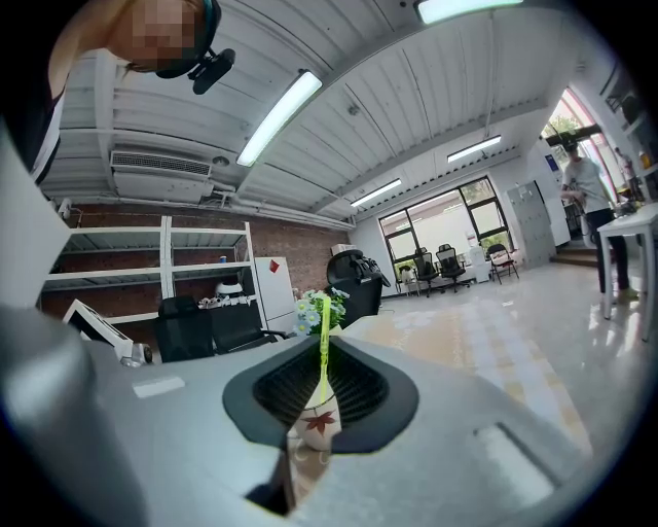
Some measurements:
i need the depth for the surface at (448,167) 2863 millimetres or so.
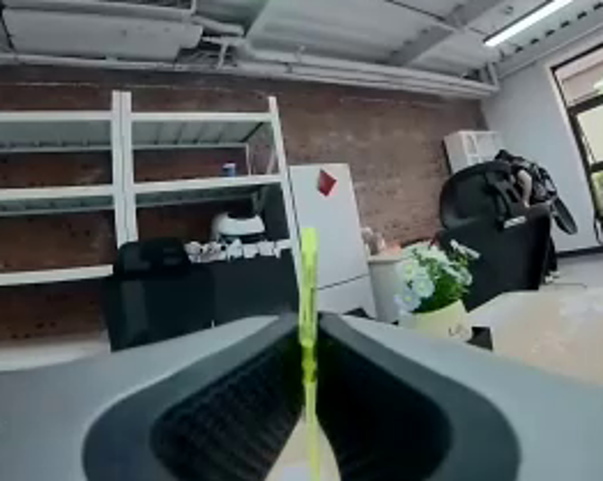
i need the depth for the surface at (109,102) 2298 millimetres or so.
